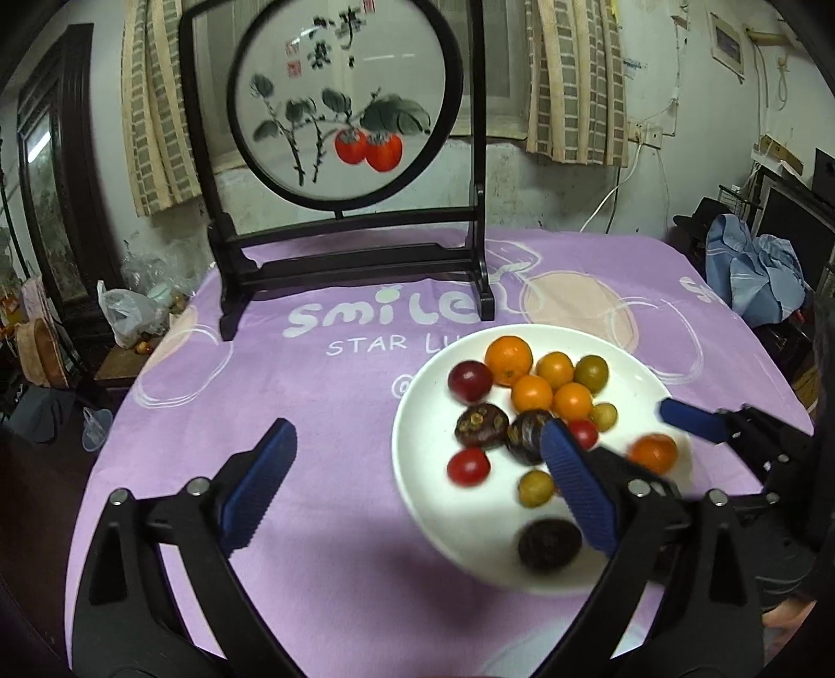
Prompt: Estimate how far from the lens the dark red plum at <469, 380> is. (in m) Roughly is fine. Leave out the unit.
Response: 0.26

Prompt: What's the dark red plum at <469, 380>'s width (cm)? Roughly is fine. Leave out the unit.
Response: 4

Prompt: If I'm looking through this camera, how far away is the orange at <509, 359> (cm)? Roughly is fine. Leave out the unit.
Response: 27

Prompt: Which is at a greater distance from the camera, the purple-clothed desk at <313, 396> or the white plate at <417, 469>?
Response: purple-clothed desk

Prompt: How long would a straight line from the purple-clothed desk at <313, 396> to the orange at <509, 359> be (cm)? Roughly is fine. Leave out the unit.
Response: 18

